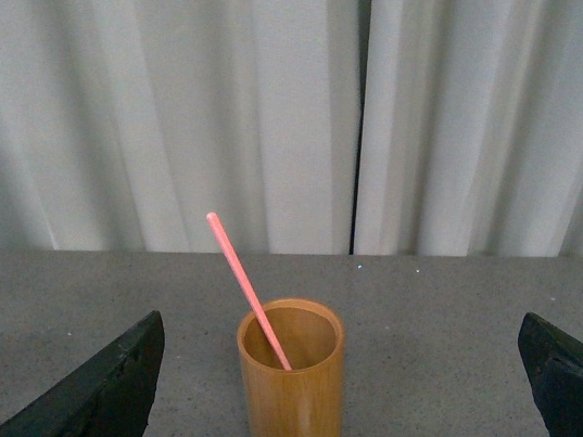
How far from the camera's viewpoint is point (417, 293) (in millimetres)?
555

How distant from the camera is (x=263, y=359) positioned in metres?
0.343

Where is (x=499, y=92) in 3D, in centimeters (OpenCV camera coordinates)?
(24.8, -15.0, 51.1)

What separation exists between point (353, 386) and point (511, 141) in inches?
15.58

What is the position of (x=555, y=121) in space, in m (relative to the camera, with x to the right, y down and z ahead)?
(0.333, -0.122, 0.538)

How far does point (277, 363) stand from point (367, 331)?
175 millimetres

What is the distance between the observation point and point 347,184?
600 mm

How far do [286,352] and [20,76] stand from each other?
1.550 ft

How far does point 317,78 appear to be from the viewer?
51.1 centimetres

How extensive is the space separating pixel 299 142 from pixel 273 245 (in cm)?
17.3

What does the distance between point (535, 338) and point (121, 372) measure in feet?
0.281

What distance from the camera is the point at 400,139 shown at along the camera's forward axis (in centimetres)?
55.0

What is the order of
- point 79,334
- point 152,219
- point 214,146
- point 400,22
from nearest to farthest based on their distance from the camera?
point 400,22, point 79,334, point 214,146, point 152,219

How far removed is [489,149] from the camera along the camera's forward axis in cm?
54.7

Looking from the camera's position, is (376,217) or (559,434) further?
(376,217)

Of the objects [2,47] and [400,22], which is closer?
[400,22]

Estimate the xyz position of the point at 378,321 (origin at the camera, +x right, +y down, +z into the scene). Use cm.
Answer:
(10.4, 12.3, 51.1)

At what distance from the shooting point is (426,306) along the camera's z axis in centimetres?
53.3

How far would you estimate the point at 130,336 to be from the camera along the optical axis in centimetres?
8.8

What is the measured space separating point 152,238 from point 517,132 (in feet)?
1.777

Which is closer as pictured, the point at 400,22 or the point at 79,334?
the point at 400,22

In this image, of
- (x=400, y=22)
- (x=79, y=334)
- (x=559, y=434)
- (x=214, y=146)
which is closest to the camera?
(x=559, y=434)

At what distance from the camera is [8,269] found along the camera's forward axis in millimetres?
623
